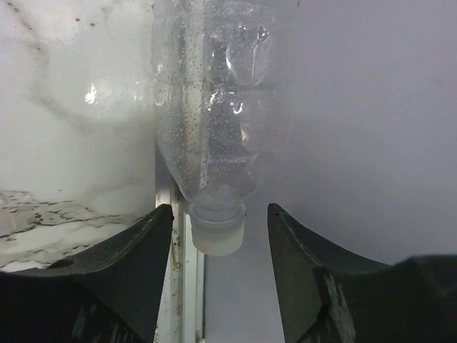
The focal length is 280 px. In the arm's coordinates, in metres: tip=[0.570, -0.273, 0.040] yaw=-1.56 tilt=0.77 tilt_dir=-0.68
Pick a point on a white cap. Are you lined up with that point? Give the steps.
White cap: at (218, 230)
Where the gripper would land if lowered straight down: (218, 210)
Gap right in the image ~ -0.008 m
Gap up in the image ~ -0.004 m
Image right, in the arm's axes = (cos(yaw), sin(yaw)) = (cos(-1.56), sin(-1.56)) = (0.011, -1.000)
Image up, in the arm's axes = (-sin(yaw), cos(yaw)) = (1.000, 0.011)
Move = gap right * image right + gap up * image up = -0.008 * (0.011, -1.000) + (-0.004) * (1.000, 0.011) = (-0.004, 0.008) m
New position = tip + move = (0.570, -0.273) + (-0.004, 0.008) = (0.566, -0.265) m
Length of the move = sqrt((-0.004)**2 + 0.008**2) = 0.009 m
Lined up (within 0.02 m)? 0.009 < 0.02, so yes
